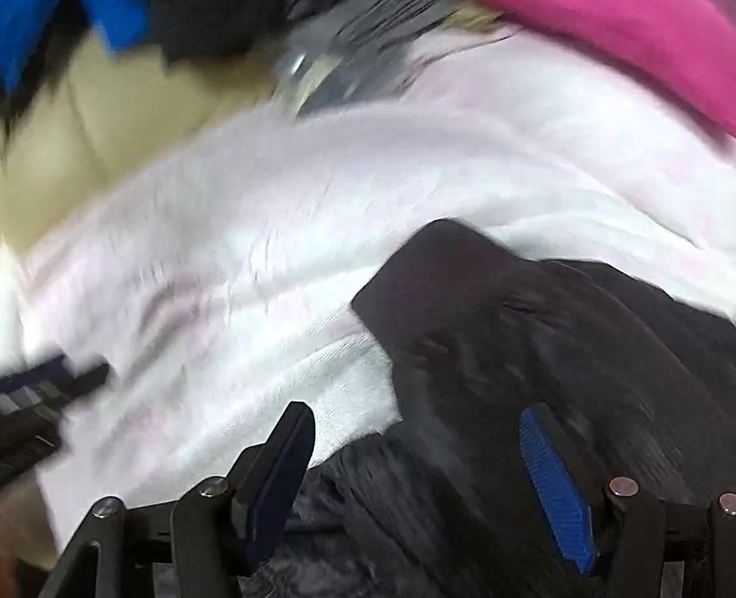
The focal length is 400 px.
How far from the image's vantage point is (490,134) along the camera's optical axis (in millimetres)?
387

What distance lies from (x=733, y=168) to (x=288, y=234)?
0.432 metres

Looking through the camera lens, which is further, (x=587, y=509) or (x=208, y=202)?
(x=208, y=202)

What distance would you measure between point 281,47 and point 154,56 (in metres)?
0.181

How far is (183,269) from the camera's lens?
0.302 meters

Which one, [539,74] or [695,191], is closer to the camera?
[695,191]

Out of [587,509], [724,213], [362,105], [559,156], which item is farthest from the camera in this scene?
[362,105]

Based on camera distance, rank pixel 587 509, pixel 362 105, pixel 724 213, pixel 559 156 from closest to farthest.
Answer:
pixel 587 509 → pixel 724 213 → pixel 559 156 → pixel 362 105

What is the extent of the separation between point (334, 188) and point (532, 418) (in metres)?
0.284

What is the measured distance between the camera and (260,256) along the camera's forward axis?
0.968 ft

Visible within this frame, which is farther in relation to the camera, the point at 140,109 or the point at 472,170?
the point at 140,109

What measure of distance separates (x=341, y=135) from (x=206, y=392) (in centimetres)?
30.2

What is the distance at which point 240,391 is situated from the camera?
0.236 meters

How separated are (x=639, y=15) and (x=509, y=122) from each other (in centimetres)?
19.6

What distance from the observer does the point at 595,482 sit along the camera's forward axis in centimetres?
7.0

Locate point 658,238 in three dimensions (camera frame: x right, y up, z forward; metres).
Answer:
(0.256, 0.054, 0.278)

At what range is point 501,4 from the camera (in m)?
0.347

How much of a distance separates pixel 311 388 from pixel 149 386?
12.7 cm

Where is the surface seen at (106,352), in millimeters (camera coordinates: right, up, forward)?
(-212, -42, 265)

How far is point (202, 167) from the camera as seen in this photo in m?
0.397

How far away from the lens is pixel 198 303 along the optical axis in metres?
0.282

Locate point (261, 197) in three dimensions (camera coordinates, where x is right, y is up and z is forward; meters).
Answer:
(-0.099, 0.092, 0.344)

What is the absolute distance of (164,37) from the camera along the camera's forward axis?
14.29 inches
